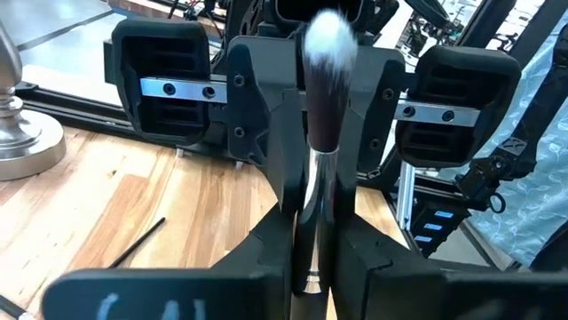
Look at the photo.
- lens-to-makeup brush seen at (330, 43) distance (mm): 66
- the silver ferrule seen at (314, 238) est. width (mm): 10
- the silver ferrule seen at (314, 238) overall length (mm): 42
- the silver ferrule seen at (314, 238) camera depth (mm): 83
